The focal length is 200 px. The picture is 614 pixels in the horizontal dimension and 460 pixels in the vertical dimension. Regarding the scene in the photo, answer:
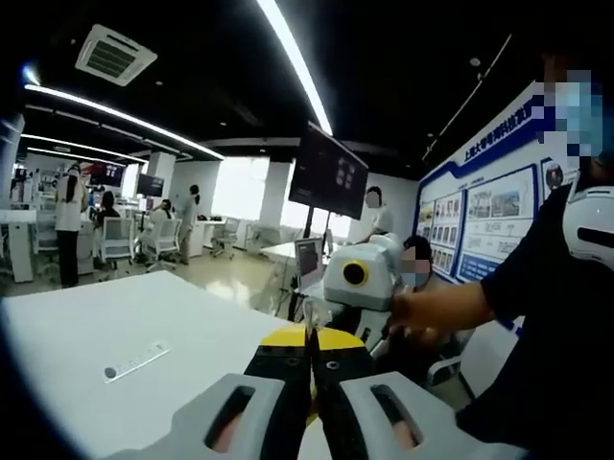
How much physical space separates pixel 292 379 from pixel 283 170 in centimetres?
531.2

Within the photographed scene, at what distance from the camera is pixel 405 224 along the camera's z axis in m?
4.382

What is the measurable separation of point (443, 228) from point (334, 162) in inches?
96.73

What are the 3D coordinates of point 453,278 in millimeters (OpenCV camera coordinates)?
(1694, 567, 1947)

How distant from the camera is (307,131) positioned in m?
0.757

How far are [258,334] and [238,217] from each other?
4.875 metres

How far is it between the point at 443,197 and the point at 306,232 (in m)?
2.687

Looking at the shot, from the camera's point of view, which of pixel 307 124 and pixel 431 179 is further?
pixel 431 179

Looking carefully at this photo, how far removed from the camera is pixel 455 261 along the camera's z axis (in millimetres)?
1996

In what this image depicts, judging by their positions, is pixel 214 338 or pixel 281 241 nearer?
pixel 214 338

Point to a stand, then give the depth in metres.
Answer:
[307,227], 1.077 metres

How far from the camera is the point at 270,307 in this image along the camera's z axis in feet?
7.890

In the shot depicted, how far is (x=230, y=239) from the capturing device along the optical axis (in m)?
4.360

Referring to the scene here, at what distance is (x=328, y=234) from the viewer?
6.678ft

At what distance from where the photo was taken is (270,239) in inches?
191.19

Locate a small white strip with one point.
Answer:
(135, 365)

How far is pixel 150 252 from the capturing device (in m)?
2.438

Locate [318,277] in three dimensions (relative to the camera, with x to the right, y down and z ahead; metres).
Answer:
(0.038, 0.261, 1.119)

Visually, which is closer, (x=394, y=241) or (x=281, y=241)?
(x=394, y=241)
